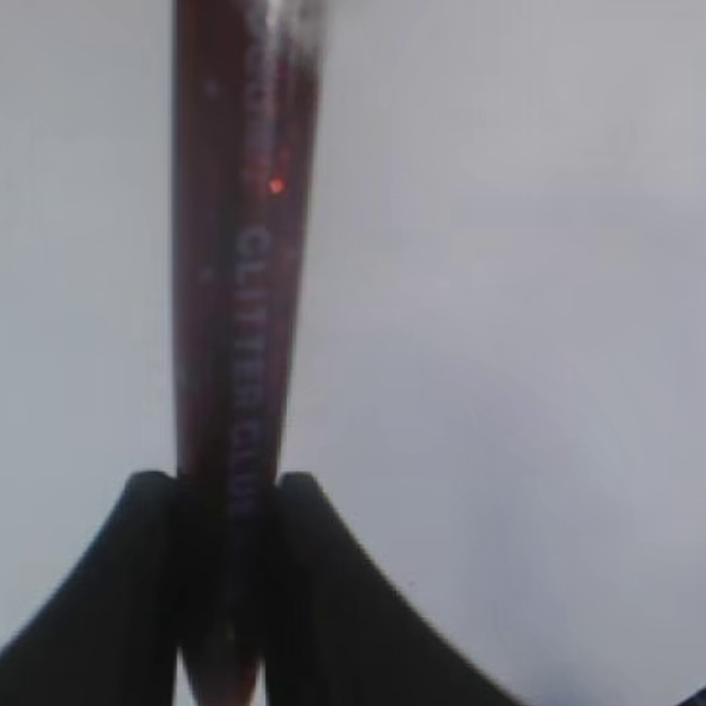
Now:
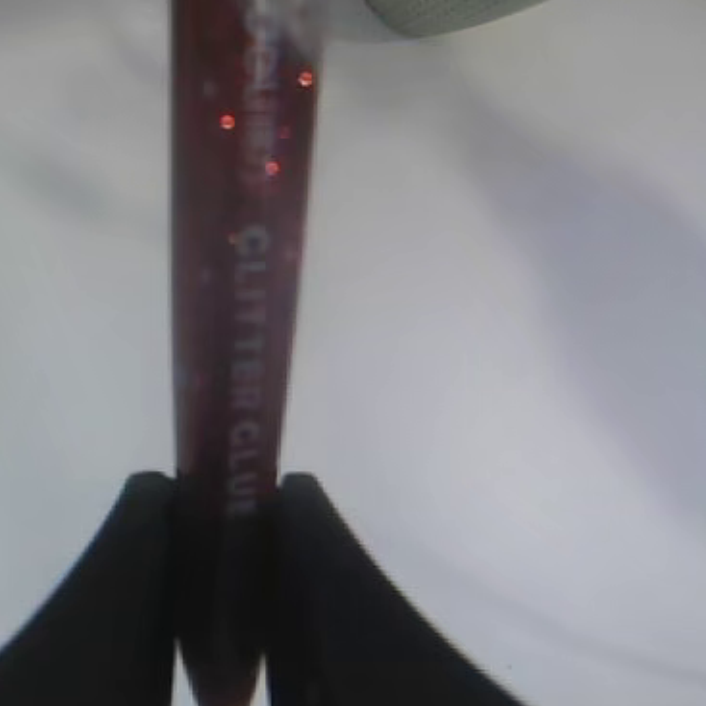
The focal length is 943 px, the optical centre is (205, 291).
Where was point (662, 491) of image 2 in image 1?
out of view
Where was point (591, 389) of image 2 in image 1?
out of view
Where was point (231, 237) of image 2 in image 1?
moved
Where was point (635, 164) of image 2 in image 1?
out of view
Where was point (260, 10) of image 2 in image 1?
moved
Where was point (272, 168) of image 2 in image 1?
moved
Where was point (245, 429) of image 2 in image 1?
moved
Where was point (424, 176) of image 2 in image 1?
out of view
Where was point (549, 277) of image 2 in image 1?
out of view
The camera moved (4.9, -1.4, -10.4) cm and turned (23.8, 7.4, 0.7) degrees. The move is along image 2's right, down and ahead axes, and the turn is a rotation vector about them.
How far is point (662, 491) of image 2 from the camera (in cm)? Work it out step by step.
In image 1: out of view, so can't triangulate
Estimated depth ≈ 45.6 cm
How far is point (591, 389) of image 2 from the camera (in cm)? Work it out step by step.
In image 1: out of view, so can't triangulate
Estimated depth ≈ 45.3 cm
